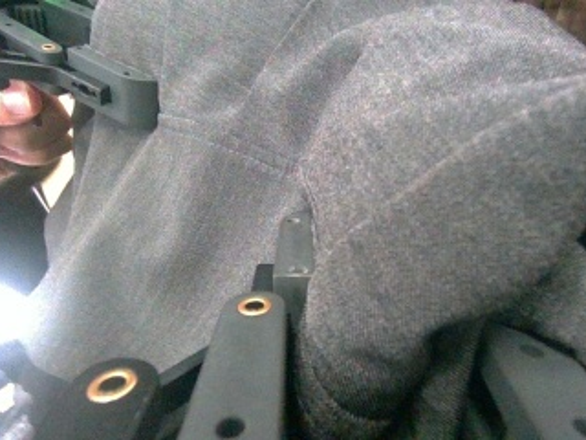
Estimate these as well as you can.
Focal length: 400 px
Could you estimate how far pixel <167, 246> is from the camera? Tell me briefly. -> The depth of pixel <167, 246> is 16 cm.
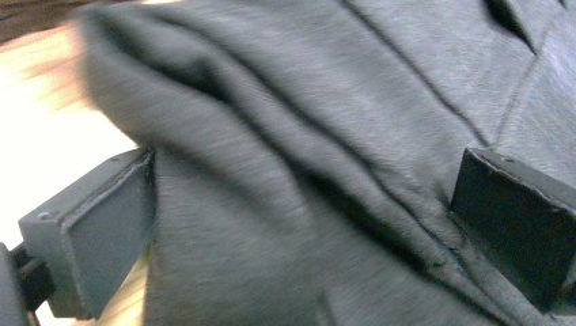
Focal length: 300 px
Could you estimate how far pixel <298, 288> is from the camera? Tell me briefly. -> The depth of pixel <298, 288> is 9 cm.
